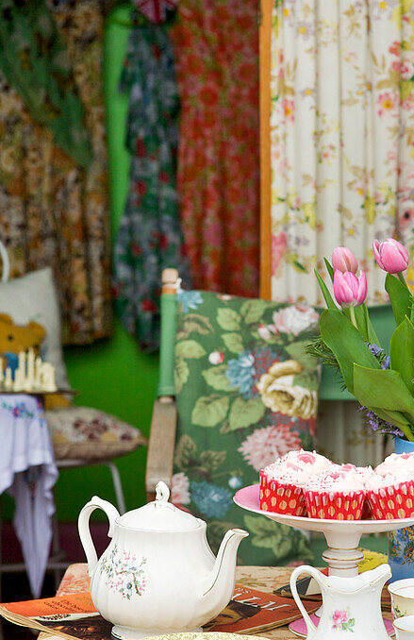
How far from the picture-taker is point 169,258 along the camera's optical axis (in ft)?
13.8

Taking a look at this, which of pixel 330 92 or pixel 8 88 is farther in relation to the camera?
pixel 8 88

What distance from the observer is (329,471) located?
41.7 inches

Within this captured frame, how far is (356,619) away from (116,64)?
365 centimetres

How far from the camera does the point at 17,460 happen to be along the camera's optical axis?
2.61 m

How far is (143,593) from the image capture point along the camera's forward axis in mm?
1043

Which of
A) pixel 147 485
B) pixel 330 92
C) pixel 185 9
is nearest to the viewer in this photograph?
pixel 147 485

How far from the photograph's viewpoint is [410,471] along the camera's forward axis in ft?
3.46

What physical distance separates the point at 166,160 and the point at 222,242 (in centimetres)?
40

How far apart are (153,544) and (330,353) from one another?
433 millimetres

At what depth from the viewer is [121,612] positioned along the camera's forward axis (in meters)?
1.06

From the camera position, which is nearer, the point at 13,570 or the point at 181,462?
the point at 181,462

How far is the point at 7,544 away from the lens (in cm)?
420

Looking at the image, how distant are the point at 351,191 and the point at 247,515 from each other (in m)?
0.98

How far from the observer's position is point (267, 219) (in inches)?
110

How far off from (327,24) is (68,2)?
1757mm

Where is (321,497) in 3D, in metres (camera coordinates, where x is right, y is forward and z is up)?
(0.11, 1.03, -0.17)

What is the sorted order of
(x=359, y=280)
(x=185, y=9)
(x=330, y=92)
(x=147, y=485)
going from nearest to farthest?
(x=359, y=280)
(x=147, y=485)
(x=330, y=92)
(x=185, y=9)

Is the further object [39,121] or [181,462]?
[39,121]

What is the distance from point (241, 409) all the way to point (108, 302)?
6.78 feet

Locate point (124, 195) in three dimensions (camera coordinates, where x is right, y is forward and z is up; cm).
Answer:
(-34, 438, 51)

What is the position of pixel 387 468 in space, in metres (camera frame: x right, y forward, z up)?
(0.18, 1.07, -0.15)

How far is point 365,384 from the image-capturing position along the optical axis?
1206 millimetres
